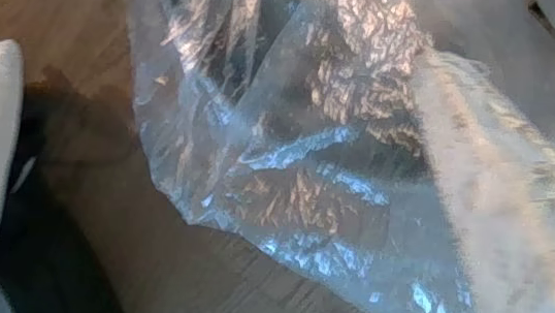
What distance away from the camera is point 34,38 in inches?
23.25

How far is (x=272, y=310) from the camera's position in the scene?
65.2cm

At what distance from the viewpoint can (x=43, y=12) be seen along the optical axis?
1.907 ft

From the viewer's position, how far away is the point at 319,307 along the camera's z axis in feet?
2.119

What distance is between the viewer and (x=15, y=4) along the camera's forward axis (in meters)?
0.582

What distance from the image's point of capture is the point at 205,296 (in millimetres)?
658

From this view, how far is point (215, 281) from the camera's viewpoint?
651mm

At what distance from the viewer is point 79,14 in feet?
1.894

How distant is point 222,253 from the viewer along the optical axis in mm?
641
